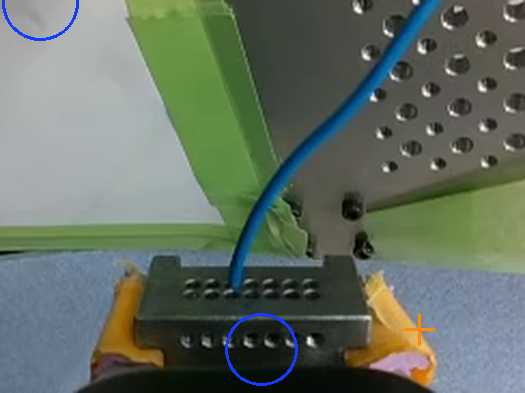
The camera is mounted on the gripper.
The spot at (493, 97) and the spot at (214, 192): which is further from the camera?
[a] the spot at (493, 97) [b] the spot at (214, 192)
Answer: [b] the spot at (214, 192)
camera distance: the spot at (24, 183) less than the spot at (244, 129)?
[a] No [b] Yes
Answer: [a] No
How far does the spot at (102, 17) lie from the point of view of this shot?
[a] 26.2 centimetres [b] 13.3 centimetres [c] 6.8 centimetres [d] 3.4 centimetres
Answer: [a] 26.2 centimetres
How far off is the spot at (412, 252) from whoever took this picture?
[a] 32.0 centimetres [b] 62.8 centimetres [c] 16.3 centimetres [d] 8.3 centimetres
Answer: [a] 32.0 centimetres
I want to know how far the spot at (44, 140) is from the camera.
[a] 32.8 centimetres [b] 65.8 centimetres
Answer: [a] 32.8 centimetres
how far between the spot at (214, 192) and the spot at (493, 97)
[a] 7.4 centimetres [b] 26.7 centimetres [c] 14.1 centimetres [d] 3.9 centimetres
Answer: [c] 14.1 centimetres
